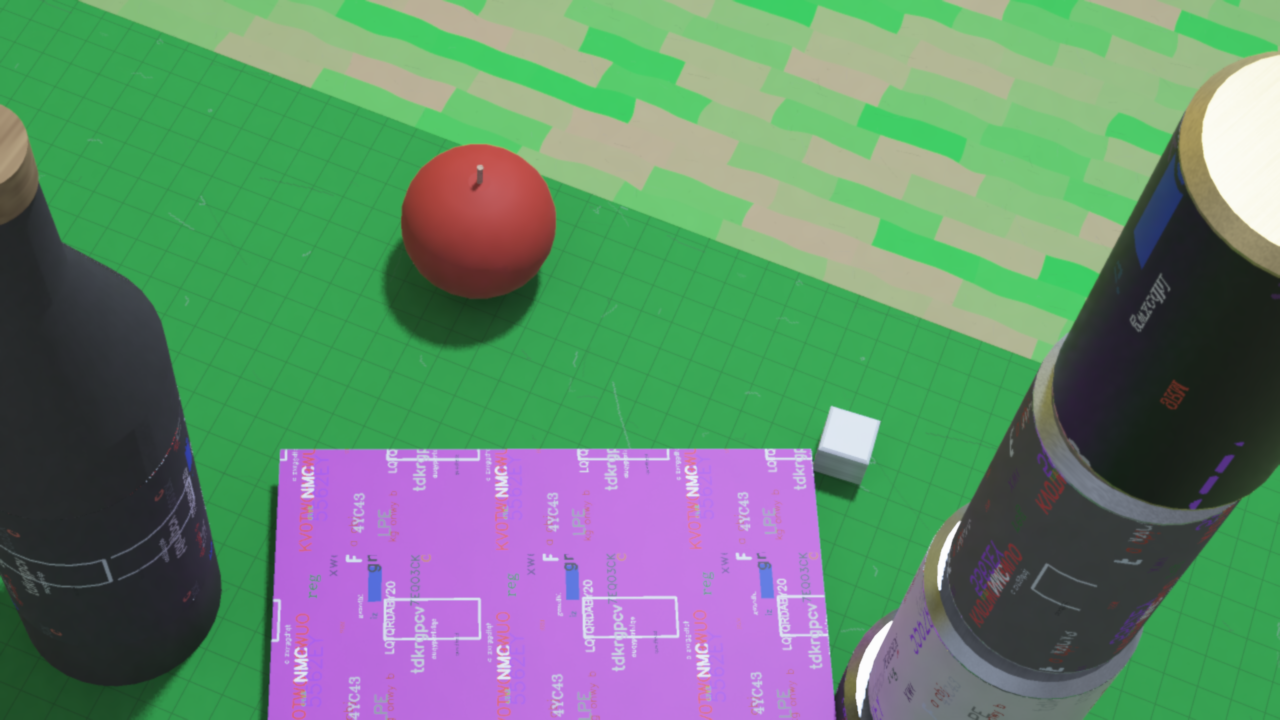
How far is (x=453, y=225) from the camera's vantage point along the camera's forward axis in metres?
0.84

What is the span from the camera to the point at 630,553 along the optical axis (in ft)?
2.67

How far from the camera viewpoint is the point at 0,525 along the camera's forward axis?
673 mm

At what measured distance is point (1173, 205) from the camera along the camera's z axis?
1.569 ft

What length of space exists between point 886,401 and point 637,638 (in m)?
0.16

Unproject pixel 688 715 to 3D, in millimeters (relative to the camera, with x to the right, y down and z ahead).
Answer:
(18, 133, 784)

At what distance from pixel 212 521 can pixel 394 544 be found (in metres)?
0.08

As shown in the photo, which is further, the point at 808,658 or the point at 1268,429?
the point at 808,658

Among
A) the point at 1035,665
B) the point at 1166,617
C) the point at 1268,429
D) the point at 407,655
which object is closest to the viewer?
the point at 1268,429

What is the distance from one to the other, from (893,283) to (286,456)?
41.73 inches

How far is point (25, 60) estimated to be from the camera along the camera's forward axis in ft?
3.04

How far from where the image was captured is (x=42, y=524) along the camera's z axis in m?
0.66

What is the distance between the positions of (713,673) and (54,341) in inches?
11.80

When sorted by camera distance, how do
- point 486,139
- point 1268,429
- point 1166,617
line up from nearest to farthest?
point 1268,429
point 1166,617
point 486,139

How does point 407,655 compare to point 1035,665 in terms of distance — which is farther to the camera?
point 407,655

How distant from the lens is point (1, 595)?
80.5cm

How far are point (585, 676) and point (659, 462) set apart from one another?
3.76 inches

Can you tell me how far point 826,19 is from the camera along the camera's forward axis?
76.79 inches

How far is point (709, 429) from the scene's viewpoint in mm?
865

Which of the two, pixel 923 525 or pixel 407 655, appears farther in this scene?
pixel 923 525

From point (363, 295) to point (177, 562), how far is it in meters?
0.18

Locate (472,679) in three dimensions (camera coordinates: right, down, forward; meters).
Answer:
(-0.063, 0.120, 0.784)

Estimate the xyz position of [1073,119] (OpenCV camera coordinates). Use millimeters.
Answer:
(398, -221, 1917)
